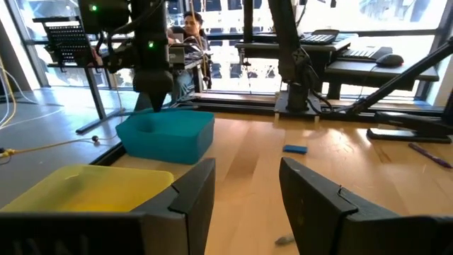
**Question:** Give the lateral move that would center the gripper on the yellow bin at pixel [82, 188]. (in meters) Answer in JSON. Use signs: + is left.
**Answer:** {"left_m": 0.246}

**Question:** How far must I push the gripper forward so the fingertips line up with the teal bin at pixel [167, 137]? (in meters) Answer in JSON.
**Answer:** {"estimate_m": 0.331}

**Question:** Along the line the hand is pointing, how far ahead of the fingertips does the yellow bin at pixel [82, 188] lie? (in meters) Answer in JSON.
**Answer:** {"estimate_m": 0.214}

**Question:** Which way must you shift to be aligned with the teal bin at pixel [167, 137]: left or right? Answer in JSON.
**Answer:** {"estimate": "left"}

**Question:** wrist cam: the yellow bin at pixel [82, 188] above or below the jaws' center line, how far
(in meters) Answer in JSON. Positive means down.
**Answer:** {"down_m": 0.157}

